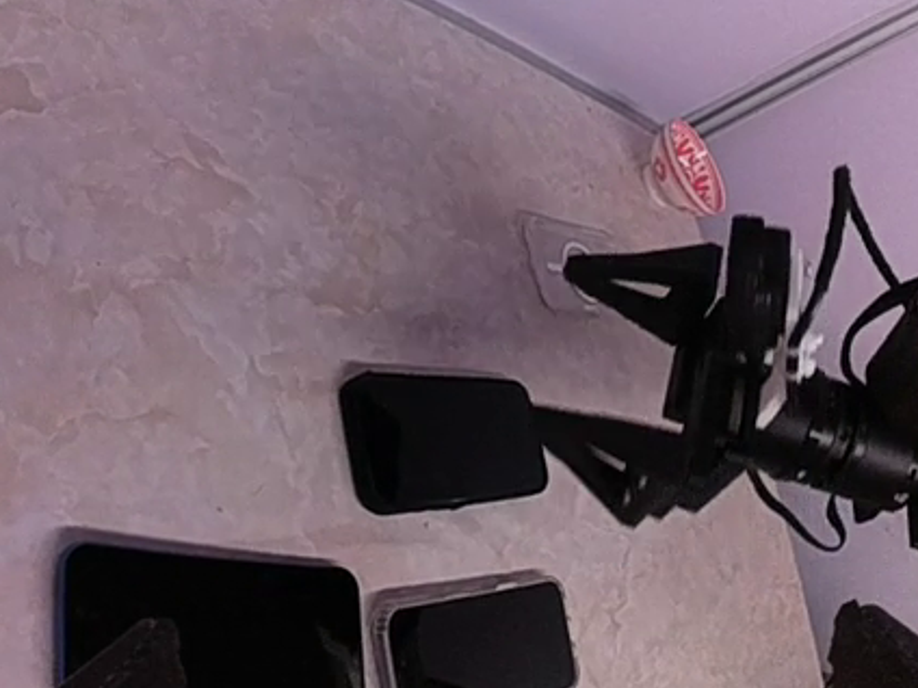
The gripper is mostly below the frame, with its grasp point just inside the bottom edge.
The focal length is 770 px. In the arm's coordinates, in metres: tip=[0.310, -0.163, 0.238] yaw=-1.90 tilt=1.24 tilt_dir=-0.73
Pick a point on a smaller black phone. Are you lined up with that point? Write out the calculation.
Smaller black phone: at (436, 442)
Going straight down, the gripper lands at: (37, 673)
Error right in the picture ≈ 0.190 m
Error up in the picture ≈ 0.156 m
Picture right, in the arm's axes = (cos(yaw), sin(yaw)) = (cos(-1.90), sin(-1.90)) = (-0.323, -0.946)
Picture up, in the arm's axes = (-sin(yaw), cos(yaw)) = (0.946, -0.323)
Move = error right × picture right + error up × picture up = 0.190 × (-0.323, -0.946) + 0.156 × (0.946, -0.323) = (0.086, -0.230) m
Goal = tip + move = (0.310, -0.163) + (0.086, -0.230) = (0.396, -0.393) m
Distance to move = √(0.086² + (-0.230)²) = 0.246 m
Lined up (within 0.02 m)? 0.246 ≥ 0.02, so no
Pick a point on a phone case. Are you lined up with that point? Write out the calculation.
Phone case: at (392, 600)
Going straight down, the gripper lands at: (37, 673)
Error right in the picture ≈ 0.172 m
Error up in the picture ≈ 0.065 m
Picture right, in the arm's axes = (cos(yaw), sin(yaw)) = (cos(-1.90), sin(-1.90)) = (-0.323, -0.946)
Picture up, in the arm's axes = (-sin(yaw), cos(yaw)) = (0.946, -0.323)
Move = error right × picture right + error up × picture up = 0.172 × (-0.323, -0.946) + 0.065 × (0.946, -0.323) = (0.006, -0.184) m
Goal = tip + move = (0.310, -0.163) + (0.006, -0.184) = (0.316, -0.347) m
Distance to move = √(0.006² + (-0.184)²) = 0.184 m
Lined up (within 0.02 m)? 0.184 ≥ 0.02, so no
